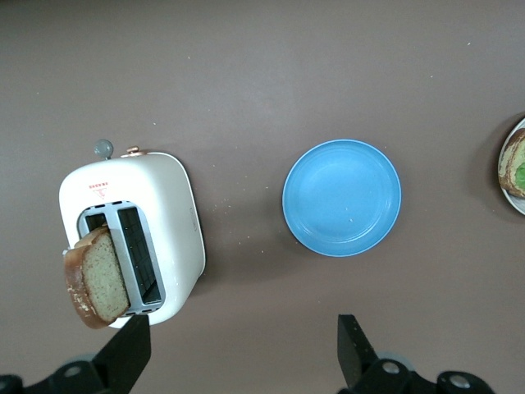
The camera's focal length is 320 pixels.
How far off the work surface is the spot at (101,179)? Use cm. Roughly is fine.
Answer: 16
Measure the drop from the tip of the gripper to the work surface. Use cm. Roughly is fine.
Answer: 39
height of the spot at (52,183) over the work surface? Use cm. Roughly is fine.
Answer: 0
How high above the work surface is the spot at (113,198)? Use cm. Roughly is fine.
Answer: 16
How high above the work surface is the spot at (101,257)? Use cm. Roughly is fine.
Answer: 19
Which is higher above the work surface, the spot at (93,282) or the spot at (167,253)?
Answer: spot at (93,282)
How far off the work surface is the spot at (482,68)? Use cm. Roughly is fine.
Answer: 0
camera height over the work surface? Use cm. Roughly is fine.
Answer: 54
